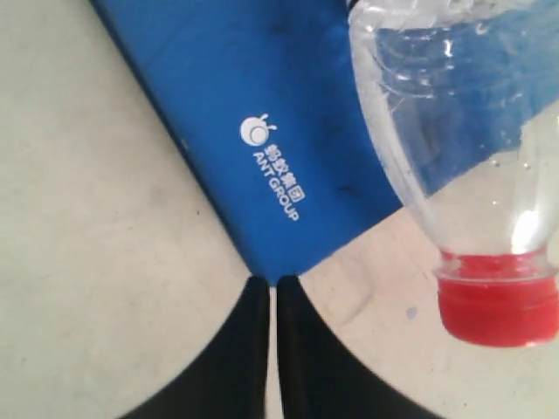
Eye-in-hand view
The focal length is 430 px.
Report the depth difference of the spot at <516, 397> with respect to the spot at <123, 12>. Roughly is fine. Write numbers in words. Forty-two millimetres
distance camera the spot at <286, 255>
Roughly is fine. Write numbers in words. One hundred thirty-nine millimetres
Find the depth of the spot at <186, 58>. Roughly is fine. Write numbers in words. One hundred thirty-four millimetres
